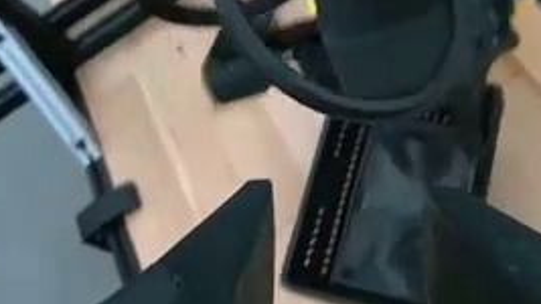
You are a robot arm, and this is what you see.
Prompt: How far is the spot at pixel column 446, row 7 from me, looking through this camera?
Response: About 24.6 cm

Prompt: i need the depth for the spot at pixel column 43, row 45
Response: About 62.3 cm

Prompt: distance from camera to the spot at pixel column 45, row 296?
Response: About 167.7 cm

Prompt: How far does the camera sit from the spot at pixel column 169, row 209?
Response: About 56.0 cm

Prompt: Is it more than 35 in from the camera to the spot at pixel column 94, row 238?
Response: No

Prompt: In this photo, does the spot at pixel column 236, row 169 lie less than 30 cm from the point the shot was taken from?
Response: No

